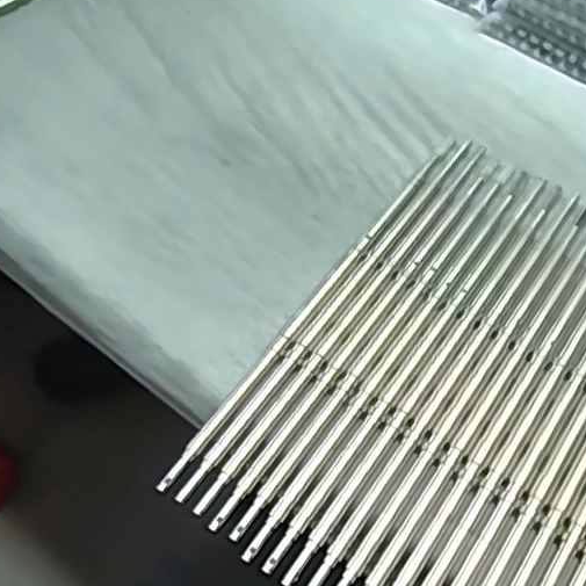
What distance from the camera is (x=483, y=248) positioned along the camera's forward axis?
39.4cm

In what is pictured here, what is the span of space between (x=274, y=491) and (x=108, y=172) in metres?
0.208

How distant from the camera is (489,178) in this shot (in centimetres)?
42.3

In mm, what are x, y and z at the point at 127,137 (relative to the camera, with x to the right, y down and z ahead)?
(-97, -91, 433)

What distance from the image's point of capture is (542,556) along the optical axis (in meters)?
0.306

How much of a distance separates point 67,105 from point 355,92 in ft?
0.577

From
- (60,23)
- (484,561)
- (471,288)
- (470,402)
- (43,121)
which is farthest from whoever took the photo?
(60,23)

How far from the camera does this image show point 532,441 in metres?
0.334

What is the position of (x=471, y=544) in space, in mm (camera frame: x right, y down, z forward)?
(77, 108, 310)

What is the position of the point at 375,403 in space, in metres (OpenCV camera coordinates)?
(0.039, 0.052, 0.345)

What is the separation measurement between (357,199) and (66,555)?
37.78 inches

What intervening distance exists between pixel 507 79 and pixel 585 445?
0.250 metres

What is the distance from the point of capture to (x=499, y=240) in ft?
1.304

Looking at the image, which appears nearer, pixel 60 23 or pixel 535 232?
pixel 535 232

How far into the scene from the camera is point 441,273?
0.384 meters

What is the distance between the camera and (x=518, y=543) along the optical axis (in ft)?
1.016

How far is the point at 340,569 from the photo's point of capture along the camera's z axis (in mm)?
306

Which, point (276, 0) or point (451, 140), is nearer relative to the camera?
point (451, 140)

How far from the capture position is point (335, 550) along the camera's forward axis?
0.310 meters

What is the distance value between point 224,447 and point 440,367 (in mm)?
111

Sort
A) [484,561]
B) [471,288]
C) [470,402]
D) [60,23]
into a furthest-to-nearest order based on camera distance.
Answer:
[60,23]
[471,288]
[470,402]
[484,561]

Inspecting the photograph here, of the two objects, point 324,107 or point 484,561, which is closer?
point 484,561

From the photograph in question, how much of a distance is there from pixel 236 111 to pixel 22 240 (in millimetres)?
147
